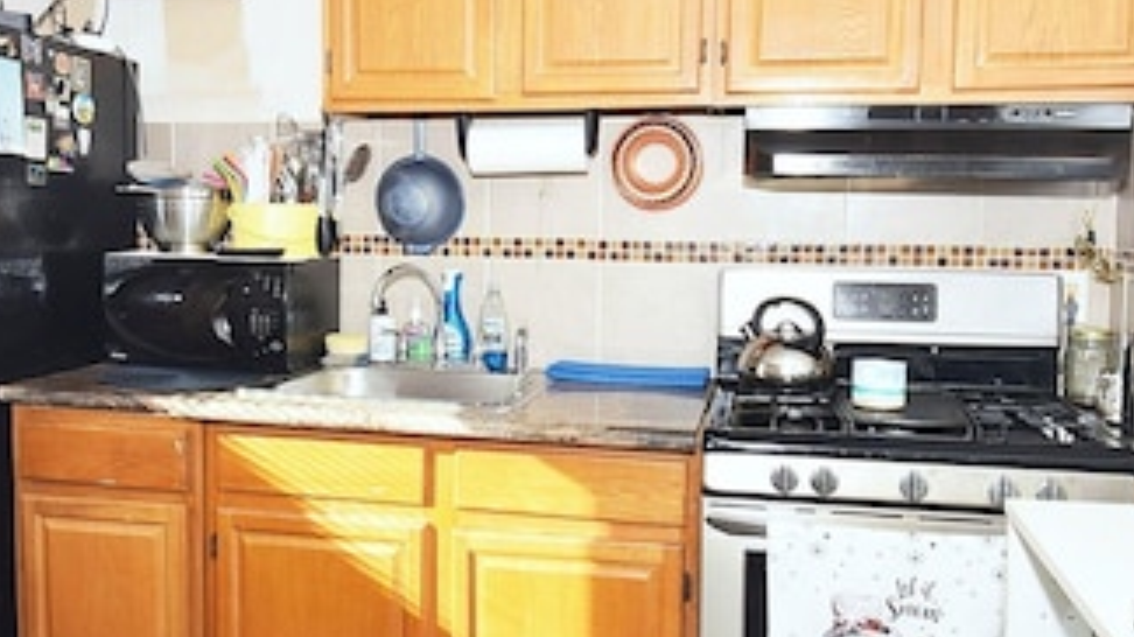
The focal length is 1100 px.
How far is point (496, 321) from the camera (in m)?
2.795
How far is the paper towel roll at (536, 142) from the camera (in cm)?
268.6
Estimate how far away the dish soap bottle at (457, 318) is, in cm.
281.1
